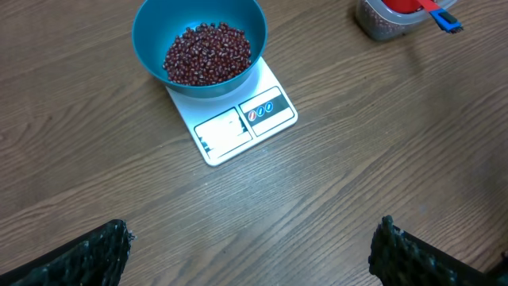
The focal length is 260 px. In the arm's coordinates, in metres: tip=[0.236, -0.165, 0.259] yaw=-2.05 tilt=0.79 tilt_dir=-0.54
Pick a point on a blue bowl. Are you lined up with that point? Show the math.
Blue bowl: at (164, 16)
Where the gripper would land if it went straight down: (242, 232)
Offset right in the image ≈ -0.116 m
Offset up in the image ≈ 0.282 m
Image right, in the arm's axes = (cos(yaw), sin(yaw)) = (cos(-2.05), sin(-2.05)) = (-0.461, -0.887)
Image up, in the arm's axes = (-sin(yaw), cos(yaw)) = (0.887, -0.461)
Move = offset right × image right + offset up × image up = -0.116 × (-0.461, -0.887) + 0.282 × (0.887, -0.461) = (0.304, -0.027) m
Goal = tip + move = (0.236, -0.165) + (0.304, -0.027) = (0.540, -0.192) m
Distance to move = √(0.304² + (-0.027)²) = 0.305 m
Lined up (within 0.02 m)? 0.305 ≥ 0.02, so no
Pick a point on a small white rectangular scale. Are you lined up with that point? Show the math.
Small white rectangular scale: at (232, 120)
Where the gripper would land if it went straight down: (242, 232)
Offset right in the image ≈ -0.018 m
Offset up in the image ≈ 0.153 m
Image right, in the arm's axes = (cos(yaw), sin(yaw)) = (cos(-2.05), sin(-2.05)) = (-0.461, -0.887)
Image up, in the arm's axes = (-sin(yaw), cos(yaw)) = (0.887, -0.461)
Move = offset right × image right + offset up × image up = -0.018 × (-0.461, -0.887) + 0.153 × (0.887, -0.461) = (0.144, -0.055) m
Goal = tip + move = (0.236, -0.165) + (0.144, -0.055) = (0.380, -0.220) m
Distance to move = √(0.144² + (-0.055)²) = 0.154 m
Lined up (within 0.02 m)? 0.154 ≥ 0.02, so no
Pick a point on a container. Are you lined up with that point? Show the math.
Container: at (383, 23)
Where the gripper would land if it went straight down: (242, 232)
Offset right in the image ≈ 0.213 m
Offset up in the image ≈ 0.309 m
Image right, in the arm's axes = (cos(yaw), sin(yaw)) = (cos(-2.05), sin(-2.05)) = (-0.461, -0.887)
Image up, in the arm's axes = (-sin(yaw), cos(yaw)) = (0.887, -0.461)
Move = offset right × image right + offset up × image up = 0.213 × (-0.461, -0.887) + 0.309 × (0.887, -0.461) = (0.176, -0.331) m
Goal = tip + move = (0.236, -0.165) + (0.176, -0.331) = (0.412, -0.496) m
Distance to move = √(0.176² + (-0.331)²) = 0.375 m
Lined up (within 0.02 m)? 0.375 ≥ 0.02, so no
